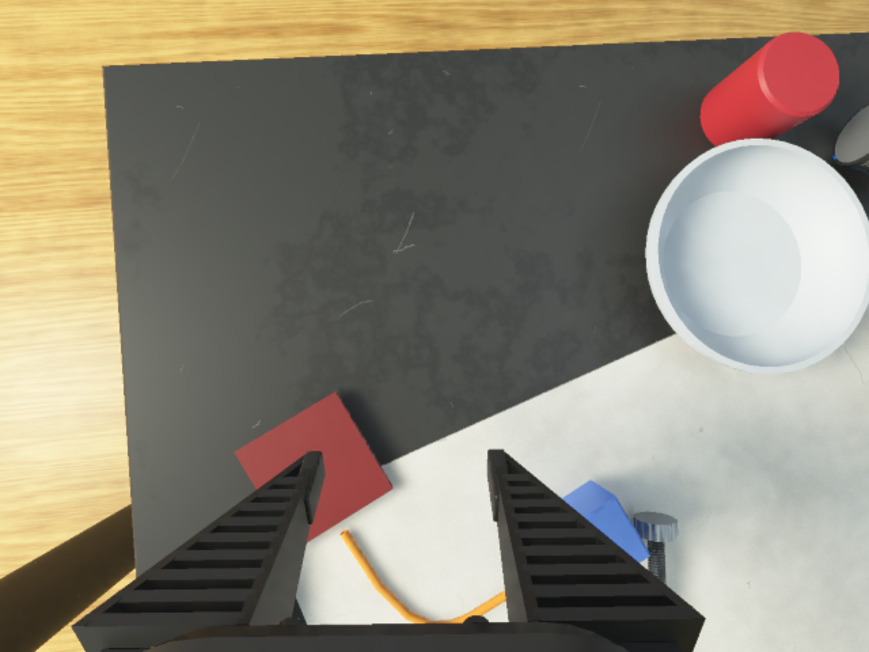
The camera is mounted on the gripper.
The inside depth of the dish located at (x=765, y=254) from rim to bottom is 2.2 cm.
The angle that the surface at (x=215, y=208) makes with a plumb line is 90 deg.
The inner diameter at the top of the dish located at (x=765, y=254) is 10.4 cm.
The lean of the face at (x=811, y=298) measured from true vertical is 50 deg.
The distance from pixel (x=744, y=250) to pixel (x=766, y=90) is 7.5 cm.
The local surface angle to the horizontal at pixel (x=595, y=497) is 90 deg.
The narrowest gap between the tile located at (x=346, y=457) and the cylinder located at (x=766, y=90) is 23.0 cm.
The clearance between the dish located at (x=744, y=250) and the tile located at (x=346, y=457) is 14.9 cm.
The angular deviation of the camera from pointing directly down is 5 deg.
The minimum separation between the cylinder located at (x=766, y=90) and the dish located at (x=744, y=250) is 0.4 cm.
